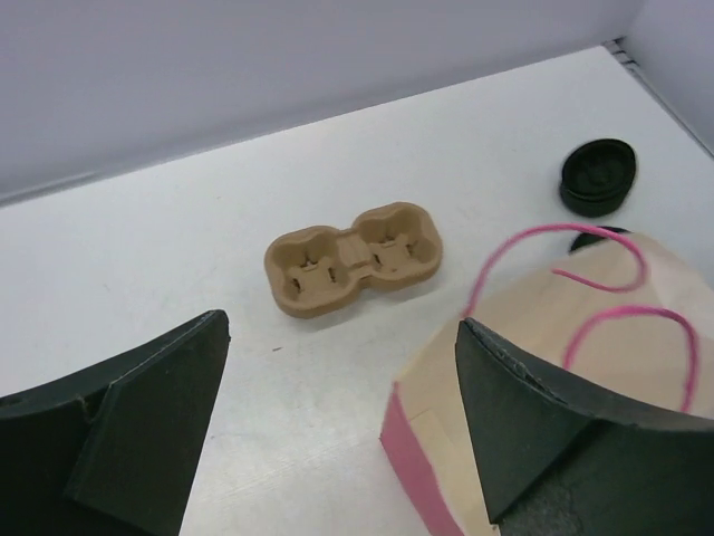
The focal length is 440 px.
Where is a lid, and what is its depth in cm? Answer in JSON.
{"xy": [598, 173], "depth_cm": 59.0}
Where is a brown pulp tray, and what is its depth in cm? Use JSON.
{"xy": [318, 267], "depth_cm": 57.1}
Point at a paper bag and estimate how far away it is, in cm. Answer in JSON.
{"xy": [630, 356], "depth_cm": 26.9}
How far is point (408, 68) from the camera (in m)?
0.720
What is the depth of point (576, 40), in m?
0.789
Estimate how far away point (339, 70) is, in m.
0.681
